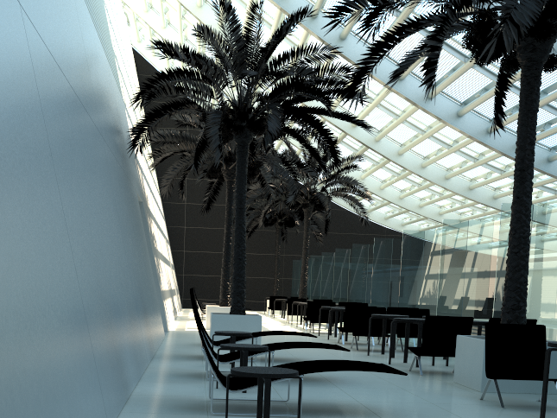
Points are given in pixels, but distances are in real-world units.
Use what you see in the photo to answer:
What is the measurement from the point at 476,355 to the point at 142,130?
320 inches

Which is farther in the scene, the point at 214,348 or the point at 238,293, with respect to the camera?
the point at 238,293

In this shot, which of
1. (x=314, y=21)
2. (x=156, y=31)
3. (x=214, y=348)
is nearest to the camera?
(x=214, y=348)

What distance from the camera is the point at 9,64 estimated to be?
4.98 m

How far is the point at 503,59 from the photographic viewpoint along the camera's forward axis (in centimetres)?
1095

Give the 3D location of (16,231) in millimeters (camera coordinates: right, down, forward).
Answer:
(-1405, 109, 4047)

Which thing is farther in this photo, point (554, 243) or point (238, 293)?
point (238, 293)

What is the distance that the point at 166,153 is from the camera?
71.7ft

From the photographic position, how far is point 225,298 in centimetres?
2092

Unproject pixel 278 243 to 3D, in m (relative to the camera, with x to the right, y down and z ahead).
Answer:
(0.00, 1.68, 37.06)

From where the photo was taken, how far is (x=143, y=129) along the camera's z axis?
14.9 metres

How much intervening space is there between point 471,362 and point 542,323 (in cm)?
252

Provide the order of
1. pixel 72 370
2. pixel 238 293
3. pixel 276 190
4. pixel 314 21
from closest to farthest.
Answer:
pixel 72 370
pixel 238 293
pixel 314 21
pixel 276 190

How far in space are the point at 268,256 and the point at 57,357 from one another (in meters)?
35.8

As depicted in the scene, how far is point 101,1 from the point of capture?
60.6 ft

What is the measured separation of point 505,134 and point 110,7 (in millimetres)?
11617

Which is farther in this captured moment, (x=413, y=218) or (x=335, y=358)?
(x=413, y=218)

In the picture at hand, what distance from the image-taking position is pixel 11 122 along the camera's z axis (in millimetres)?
4604

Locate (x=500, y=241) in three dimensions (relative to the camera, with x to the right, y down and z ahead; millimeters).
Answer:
(3508, 538, 12376)

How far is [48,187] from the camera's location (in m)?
5.40

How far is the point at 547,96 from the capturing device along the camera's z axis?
18.8 meters

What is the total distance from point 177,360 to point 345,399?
423 centimetres

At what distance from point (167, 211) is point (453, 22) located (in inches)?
1235
